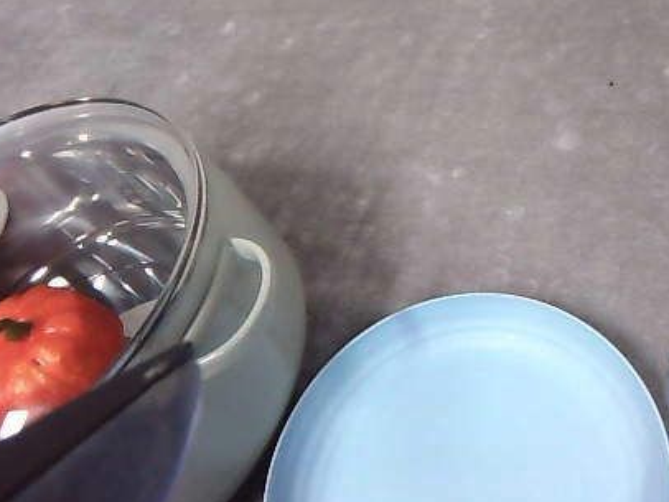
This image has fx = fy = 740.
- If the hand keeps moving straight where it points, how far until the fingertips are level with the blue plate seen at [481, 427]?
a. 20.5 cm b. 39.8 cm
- a. 20.5 cm
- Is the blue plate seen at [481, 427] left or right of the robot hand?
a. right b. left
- a. right
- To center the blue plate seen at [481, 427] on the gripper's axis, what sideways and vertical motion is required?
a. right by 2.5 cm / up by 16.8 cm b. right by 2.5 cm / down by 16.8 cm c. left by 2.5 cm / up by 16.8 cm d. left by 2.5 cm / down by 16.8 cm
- b. right by 2.5 cm / down by 16.8 cm
